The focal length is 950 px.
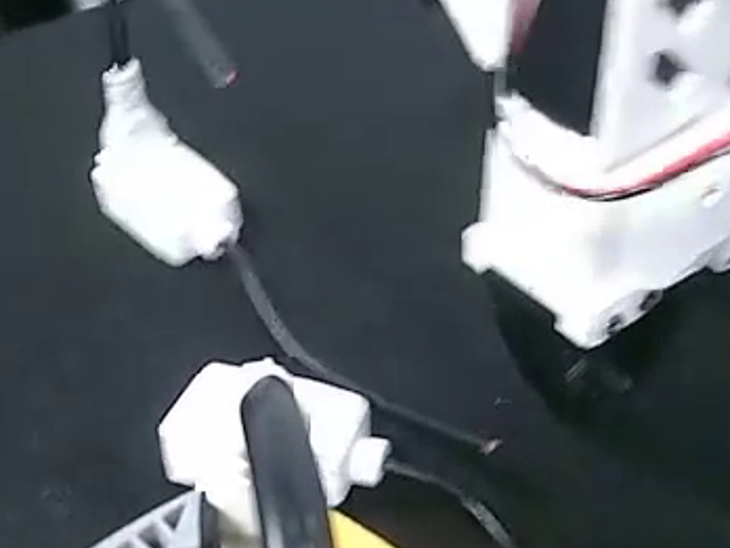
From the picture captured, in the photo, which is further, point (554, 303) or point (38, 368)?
point (38, 368)

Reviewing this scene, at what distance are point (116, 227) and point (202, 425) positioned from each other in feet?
0.384

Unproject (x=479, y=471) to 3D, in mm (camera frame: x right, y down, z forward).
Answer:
(31, 53, 257)

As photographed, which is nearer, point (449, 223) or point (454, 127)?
point (449, 223)

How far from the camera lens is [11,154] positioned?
0.368 meters

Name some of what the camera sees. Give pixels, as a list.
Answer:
- white outlet block [326, 448]

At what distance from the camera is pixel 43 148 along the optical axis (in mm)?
370

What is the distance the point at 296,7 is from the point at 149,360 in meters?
0.210

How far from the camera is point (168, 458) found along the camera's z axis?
10.01 inches

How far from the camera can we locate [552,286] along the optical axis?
210 mm

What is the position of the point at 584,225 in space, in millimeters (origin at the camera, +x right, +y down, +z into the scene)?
(43, -9, 197)

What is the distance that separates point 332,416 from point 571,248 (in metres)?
0.077

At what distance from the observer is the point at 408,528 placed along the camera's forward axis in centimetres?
24.5

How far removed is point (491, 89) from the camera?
1.258 ft

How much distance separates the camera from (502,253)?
222 mm

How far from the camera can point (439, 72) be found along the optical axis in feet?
1.290

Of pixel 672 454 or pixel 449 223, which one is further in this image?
pixel 449 223

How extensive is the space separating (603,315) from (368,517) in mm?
84
